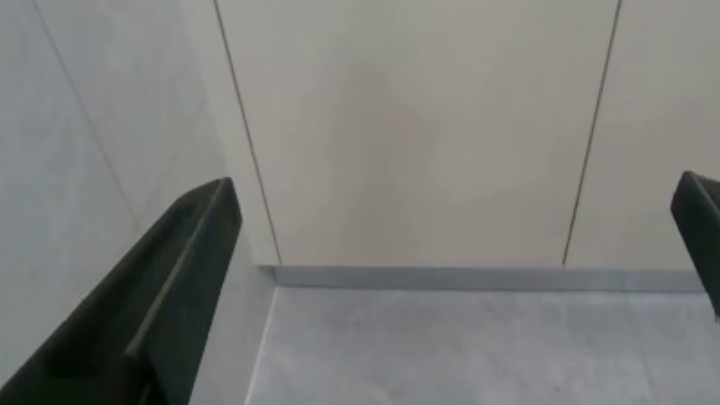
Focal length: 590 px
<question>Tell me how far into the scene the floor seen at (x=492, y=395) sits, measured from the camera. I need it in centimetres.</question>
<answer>approximately 79.5 cm</answer>
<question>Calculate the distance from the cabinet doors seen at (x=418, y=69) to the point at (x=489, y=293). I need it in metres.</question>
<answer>approximately 0.438 m</answer>
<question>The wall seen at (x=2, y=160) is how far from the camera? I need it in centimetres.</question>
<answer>approximately 36.8 cm</answer>
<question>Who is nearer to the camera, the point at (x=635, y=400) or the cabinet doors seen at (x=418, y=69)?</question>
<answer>the cabinet doors seen at (x=418, y=69)</answer>
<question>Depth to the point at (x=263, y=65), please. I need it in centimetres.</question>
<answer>approximately 64.8 cm</answer>
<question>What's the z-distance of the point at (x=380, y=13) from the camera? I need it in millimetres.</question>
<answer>approximately 595 mm</answer>
